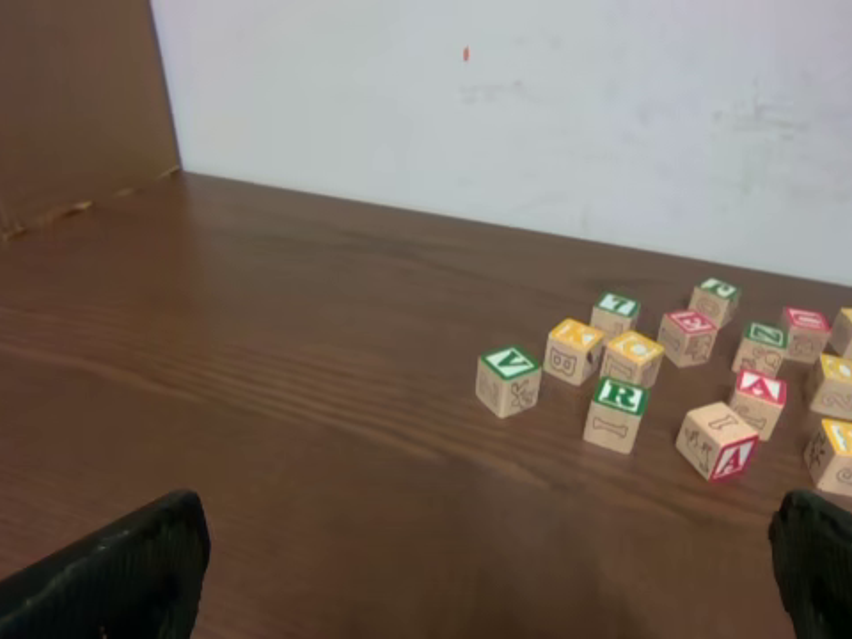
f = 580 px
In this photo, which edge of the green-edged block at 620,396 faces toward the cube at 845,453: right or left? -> right
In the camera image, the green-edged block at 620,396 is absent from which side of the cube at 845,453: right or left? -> right
